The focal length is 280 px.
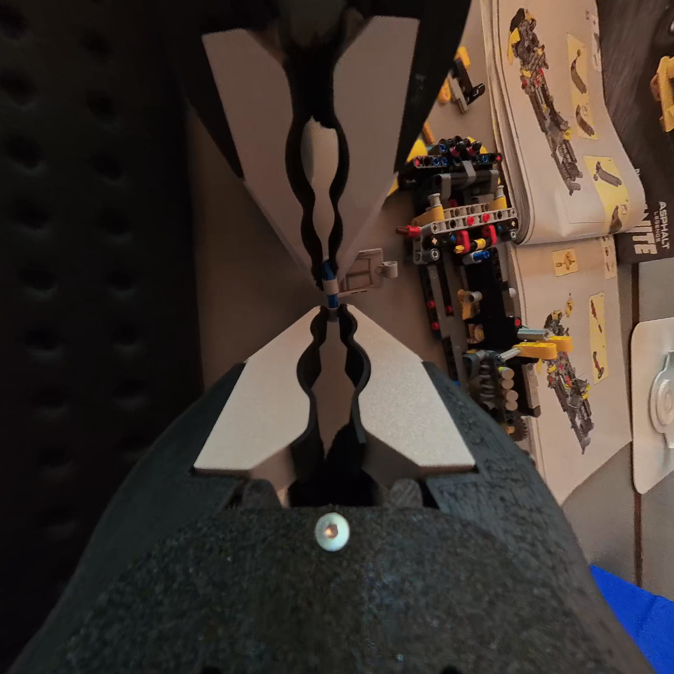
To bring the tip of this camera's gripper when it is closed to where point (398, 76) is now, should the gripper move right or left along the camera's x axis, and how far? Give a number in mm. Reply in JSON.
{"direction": "right", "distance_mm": 20}

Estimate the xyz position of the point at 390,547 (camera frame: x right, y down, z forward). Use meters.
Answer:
(0.009, 0.035, 0.048)

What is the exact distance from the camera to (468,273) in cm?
21.0

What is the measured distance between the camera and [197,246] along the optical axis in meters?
0.141

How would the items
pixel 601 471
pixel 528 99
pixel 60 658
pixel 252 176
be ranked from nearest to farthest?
1. pixel 60 658
2. pixel 252 176
3. pixel 528 99
4. pixel 601 471

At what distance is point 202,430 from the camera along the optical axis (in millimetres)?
72

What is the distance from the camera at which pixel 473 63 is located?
225mm

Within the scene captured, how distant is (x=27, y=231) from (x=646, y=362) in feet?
1.924

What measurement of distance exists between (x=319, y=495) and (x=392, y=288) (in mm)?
139

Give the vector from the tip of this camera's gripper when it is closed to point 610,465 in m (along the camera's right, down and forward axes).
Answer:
(0.329, 0.169, 0.186)

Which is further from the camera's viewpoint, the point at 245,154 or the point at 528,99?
the point at 528,99

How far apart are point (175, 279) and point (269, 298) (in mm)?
48

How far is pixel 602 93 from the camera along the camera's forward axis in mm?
312

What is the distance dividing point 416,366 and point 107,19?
0.568 feet

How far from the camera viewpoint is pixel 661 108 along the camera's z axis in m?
0.281

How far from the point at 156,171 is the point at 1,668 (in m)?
0.188

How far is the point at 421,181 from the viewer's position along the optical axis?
187 millimetres

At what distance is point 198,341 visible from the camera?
13.5 cm

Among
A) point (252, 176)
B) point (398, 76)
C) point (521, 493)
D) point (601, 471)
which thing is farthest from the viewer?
point (601, 471)

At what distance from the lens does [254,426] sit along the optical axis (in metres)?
0.073

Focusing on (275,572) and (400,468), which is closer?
(275,572)

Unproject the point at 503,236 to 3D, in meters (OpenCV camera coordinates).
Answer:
(0.124, -0.075, 0.212)

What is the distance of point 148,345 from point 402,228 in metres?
0.150

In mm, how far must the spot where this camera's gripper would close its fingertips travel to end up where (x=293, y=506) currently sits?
117

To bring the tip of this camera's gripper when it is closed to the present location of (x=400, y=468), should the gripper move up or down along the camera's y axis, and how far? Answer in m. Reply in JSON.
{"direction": "down", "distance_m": 0.045}

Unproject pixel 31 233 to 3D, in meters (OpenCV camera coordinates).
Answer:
(-0.107, -0.036, 0.099)

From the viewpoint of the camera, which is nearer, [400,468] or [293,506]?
[400,468]
